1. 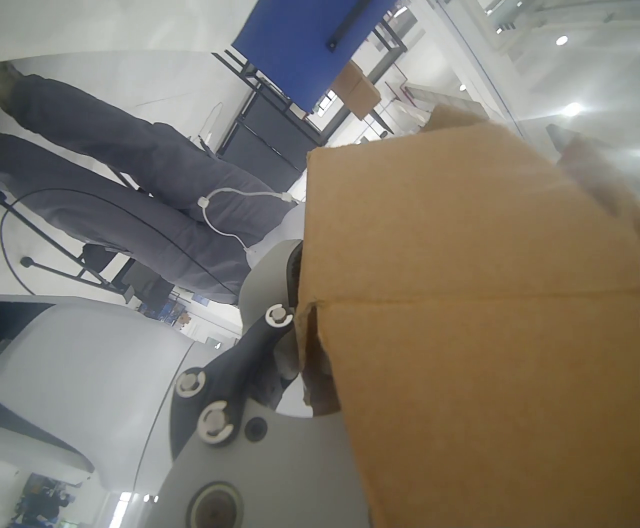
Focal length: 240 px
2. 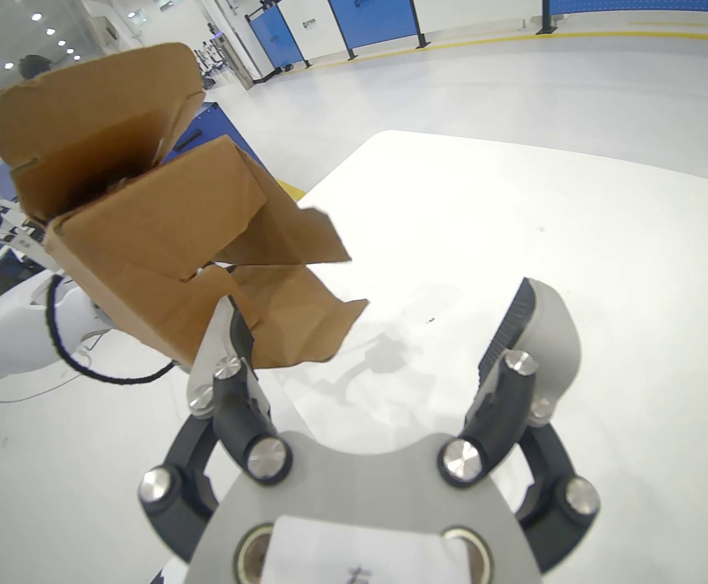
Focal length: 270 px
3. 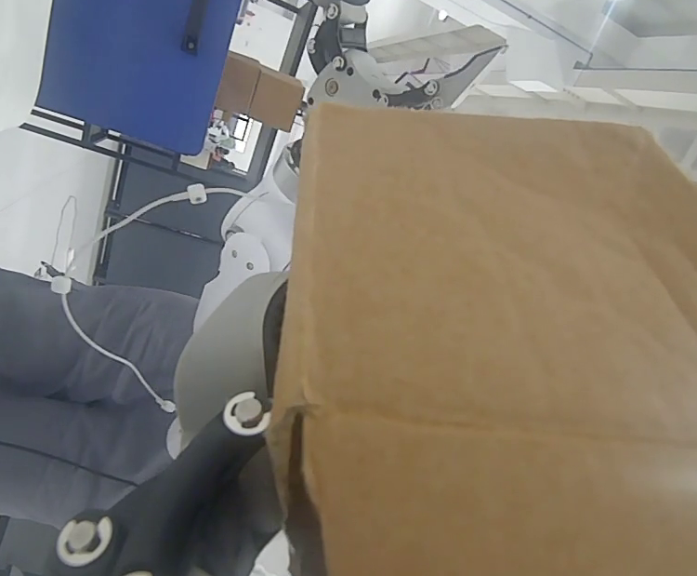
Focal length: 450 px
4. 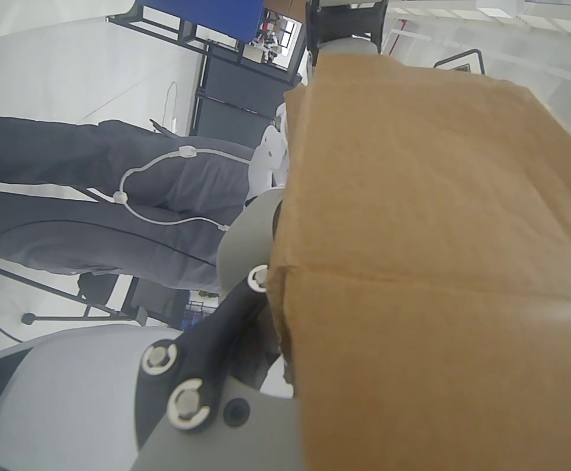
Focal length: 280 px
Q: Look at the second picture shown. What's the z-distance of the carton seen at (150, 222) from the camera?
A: 4.0 inches
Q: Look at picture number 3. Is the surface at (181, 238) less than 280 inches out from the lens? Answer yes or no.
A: yes
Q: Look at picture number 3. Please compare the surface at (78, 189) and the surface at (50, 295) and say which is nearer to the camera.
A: the surface at (50, 295)
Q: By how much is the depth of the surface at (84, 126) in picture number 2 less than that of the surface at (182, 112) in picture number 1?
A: 80.5 inches
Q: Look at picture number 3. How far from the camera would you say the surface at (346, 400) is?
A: 2.6 inches
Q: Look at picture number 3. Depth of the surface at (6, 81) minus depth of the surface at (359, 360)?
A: 12.4 inches
